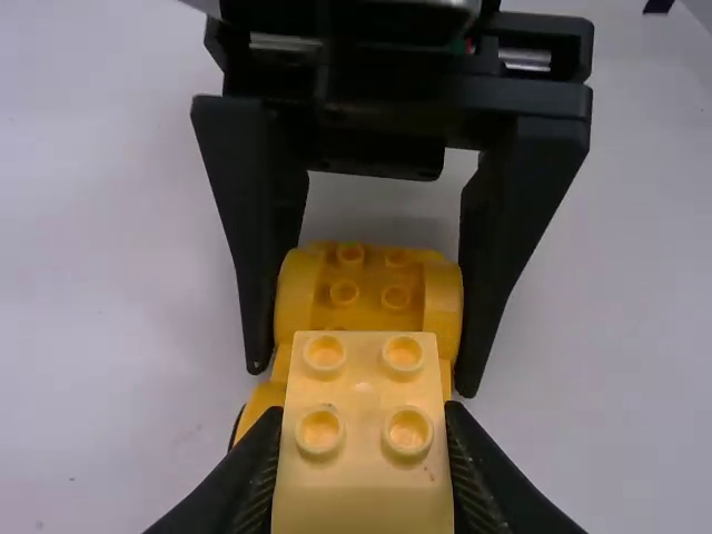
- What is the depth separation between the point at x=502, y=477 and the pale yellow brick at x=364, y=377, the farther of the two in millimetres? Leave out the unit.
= 29
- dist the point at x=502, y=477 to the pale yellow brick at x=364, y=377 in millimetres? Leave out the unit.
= 36
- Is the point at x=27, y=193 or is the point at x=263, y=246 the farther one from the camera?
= point at x=27, y=193
